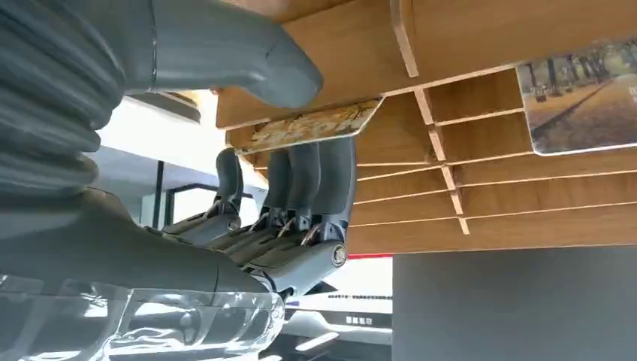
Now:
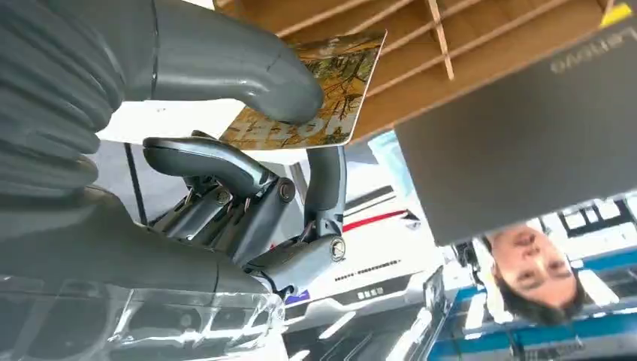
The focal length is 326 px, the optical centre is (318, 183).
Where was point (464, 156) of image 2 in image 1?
[453, 294]
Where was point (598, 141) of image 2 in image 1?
[605, 341]
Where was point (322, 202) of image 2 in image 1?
moved
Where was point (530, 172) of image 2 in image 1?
[517, 343]
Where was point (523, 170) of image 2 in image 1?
[510, 337]
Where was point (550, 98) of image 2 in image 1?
[565, 269]
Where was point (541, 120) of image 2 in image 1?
[547, 289]
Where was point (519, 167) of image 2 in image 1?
[507, 331]
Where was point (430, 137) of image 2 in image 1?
[424, 259]
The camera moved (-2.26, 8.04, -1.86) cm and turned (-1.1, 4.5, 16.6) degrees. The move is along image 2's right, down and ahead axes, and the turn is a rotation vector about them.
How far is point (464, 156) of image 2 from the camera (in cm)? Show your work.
Match in image 1: (453, 294)
Lens distortion: small
Corrected for the turn = (453, 294) rotated by (1.1, -4.5, -16.6) degrees = (448, 246)
Disparity in y = 246 - 156 = 90 px
Pixels from centre = 246 - 183 = 63 px
Depth = (focal length · move down - pixels from centre · move ahead) / disparity = (326 · 8.04 - 63 · (-1.86)) / 90 = (2621.04 - (-117.18)) / 90 = 2738.22 / 90 = 30.4 cm
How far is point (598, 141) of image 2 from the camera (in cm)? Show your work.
Match in image 1: (605, 341)
Lens distortion: small
Corrected for the turn = (605, 341) rotated by (1.1, -4.5, -16.6) degrees = (590, 245)
Disparity in y = 245 - 141 = 104 px
Pixels from centre = 245 - 183 = 62 px
Depth = (focal length · move down - pixels from centre · move ahead) / disparity = (326 · 8.04 - 62 · (-1.86)) / 104 = (2621.04 - (-115.32)) / 104 = 2736.36 / 104 = 26.3 cm
